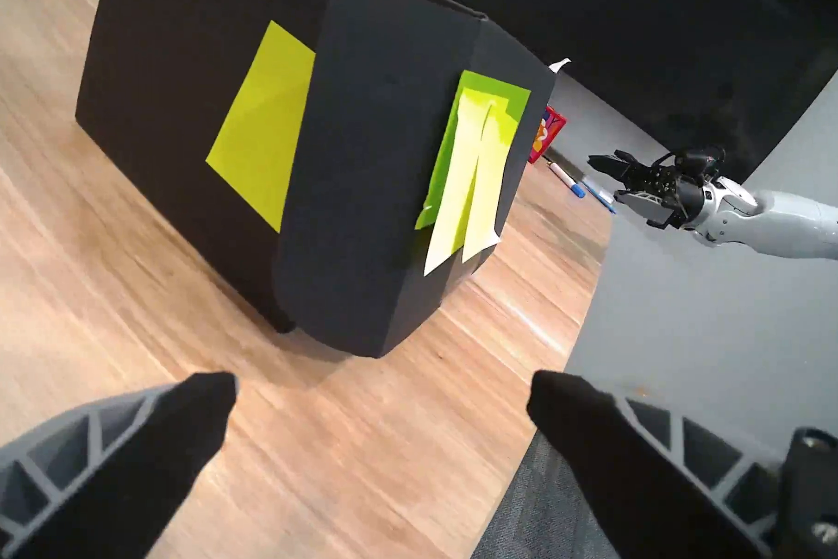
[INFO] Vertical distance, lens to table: 17.7 cm
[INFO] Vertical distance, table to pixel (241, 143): 7.8 cm
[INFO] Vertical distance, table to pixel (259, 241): 4.2 cm
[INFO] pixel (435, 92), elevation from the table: 15.0 cm
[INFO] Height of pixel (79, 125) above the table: 0.0 cm
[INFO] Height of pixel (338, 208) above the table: 9.7 cm
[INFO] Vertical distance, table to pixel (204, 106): 7.8 cm
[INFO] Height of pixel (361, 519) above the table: 0.0 cm
